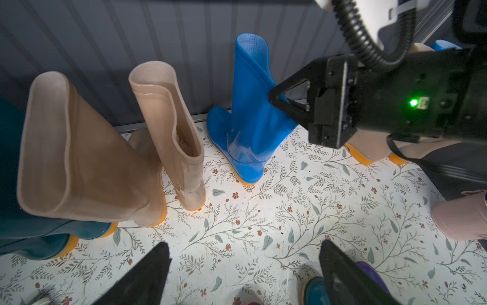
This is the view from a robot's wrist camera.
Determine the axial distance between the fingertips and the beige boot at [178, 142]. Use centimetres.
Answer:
approx. 11.3 centimetres
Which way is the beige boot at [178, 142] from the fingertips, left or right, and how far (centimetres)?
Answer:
7.3 centimetres left
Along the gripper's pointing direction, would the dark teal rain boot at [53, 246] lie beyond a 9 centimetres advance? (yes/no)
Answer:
yes
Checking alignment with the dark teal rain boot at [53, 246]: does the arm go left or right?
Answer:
left
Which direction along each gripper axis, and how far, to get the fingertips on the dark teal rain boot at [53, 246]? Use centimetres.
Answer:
33.5 centimetres left, 18.5 centimetres down, 13.5 centimetres forward
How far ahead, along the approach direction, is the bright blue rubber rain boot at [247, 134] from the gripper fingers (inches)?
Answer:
approx. 7.8 inches
